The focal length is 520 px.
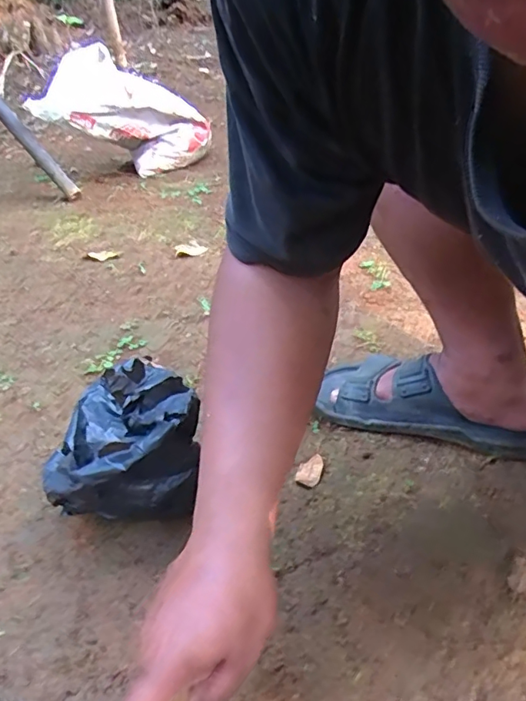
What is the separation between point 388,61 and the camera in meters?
0.223

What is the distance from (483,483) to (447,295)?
21.2 centimetres

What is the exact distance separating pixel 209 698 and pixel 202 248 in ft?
3.193

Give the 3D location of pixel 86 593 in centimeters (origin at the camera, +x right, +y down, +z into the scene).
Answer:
(-17.2, 23.6, 50.9)

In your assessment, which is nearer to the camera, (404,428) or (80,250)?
(404,428)

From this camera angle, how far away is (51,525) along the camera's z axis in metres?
0.579

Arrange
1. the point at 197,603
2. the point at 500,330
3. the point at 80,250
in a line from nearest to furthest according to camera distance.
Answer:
the point at 197,603
the point at 500,330
the point at 80,250

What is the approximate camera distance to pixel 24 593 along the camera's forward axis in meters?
0.514

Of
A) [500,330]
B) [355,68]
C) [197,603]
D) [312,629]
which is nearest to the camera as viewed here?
[355,68]

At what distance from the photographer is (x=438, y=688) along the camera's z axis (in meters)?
0.410

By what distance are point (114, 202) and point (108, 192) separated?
114mm

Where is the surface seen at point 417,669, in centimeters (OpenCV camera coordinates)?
(12.4, 25.7, 42.2)

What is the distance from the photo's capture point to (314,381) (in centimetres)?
39.7

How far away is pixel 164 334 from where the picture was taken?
897 mm

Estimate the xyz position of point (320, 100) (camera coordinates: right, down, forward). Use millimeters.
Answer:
(28, -124, 259)

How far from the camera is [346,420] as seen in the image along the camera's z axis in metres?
0.666

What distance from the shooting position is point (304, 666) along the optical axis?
43.4 centimetres

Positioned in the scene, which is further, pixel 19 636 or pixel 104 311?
pixel 104 311

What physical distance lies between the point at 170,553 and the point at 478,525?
31.8cm

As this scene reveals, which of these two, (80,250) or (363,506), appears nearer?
(363,506)

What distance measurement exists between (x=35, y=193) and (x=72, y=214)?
0.336 m

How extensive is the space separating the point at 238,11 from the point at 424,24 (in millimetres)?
96

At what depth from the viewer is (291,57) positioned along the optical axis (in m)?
0.247
